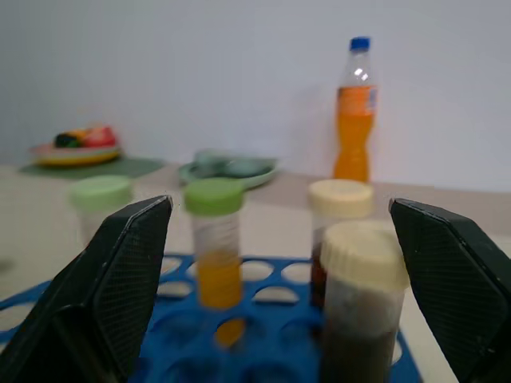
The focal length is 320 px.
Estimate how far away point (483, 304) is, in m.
0.06
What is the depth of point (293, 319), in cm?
18.1
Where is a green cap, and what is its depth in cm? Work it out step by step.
Location: (211, 197)
Endpoints: (184, 197), (243, 197)
Size in the image = 243 - 184 = 59 px
Physical size ~ 3.3 cm
Distance from the camera = focal length * physical size / size in the image = 320 * 3.3 / 59 = 17.9 cm
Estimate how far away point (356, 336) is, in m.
0.12
